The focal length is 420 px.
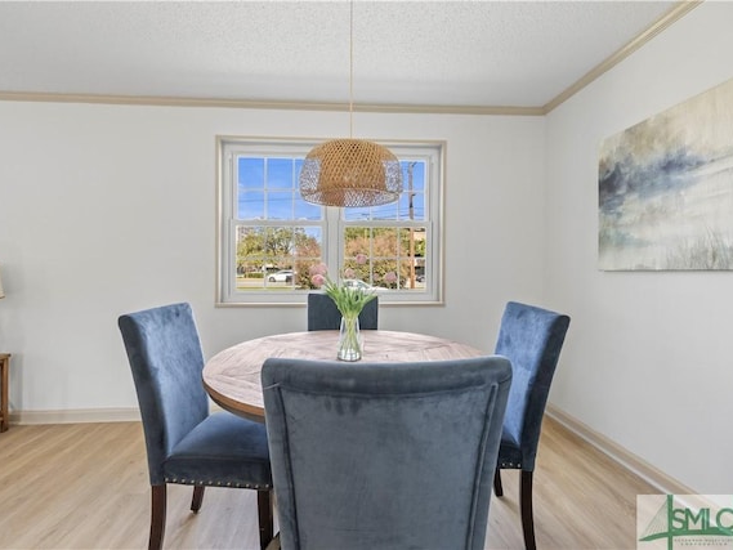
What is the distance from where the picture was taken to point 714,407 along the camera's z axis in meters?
1.93

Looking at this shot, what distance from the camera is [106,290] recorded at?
121 inches

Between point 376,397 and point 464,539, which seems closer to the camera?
point 376,397

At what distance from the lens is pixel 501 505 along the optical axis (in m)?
2.06

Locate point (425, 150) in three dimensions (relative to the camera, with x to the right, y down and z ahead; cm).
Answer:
(47, -101, 342)

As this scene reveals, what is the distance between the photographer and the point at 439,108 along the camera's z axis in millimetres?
3317

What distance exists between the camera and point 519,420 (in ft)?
5.42

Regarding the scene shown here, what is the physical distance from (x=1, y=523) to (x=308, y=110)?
2990 mm

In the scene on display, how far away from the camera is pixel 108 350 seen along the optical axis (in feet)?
10.1

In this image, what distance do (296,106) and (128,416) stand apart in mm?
2645

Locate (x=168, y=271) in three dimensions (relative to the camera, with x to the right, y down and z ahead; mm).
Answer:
(-1484, -29, 3126)

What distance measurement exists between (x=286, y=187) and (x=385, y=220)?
0.84m

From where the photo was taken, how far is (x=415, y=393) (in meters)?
0.82

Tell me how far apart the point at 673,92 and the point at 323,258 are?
2.36 m

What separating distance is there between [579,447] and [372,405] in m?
2.49

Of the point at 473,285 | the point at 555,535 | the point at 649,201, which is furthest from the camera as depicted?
the point at 473,285

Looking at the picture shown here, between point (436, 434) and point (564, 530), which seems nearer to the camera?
point (436, 434)

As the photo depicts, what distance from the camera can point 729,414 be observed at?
1.86 m

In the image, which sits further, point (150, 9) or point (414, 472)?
point (150, 9)

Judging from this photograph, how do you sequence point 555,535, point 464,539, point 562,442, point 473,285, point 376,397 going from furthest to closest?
point 473,285 → point 562,442 → point 555,535 → point 464,539 → point 376,397

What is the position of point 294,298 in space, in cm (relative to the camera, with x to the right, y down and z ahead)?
(-58, 18, 334)

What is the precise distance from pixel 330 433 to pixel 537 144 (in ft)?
10.6

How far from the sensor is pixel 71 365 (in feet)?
10.0
